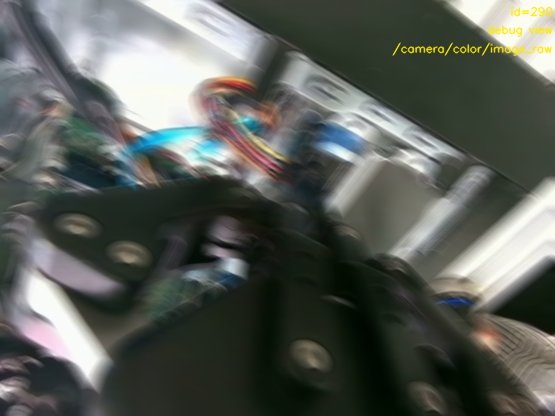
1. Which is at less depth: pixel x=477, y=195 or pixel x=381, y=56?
Pixel x=381, y=56
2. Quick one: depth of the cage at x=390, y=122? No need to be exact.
5 inches
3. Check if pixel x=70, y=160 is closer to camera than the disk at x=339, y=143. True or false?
False
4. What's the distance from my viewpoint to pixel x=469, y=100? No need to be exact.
5 inches
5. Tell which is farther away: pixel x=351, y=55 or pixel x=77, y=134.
Pixel x=77, y=134
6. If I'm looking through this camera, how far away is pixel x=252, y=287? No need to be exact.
3 inches
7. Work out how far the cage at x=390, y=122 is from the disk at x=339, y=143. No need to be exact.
1 inch
